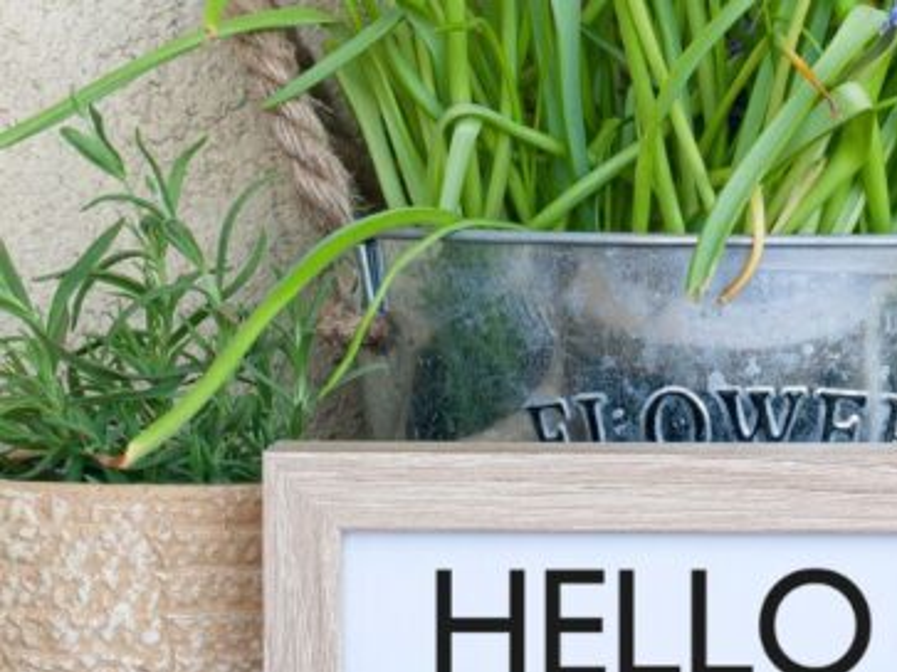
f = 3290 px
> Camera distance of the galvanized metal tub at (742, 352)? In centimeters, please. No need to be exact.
89
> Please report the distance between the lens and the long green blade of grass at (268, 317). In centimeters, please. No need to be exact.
83
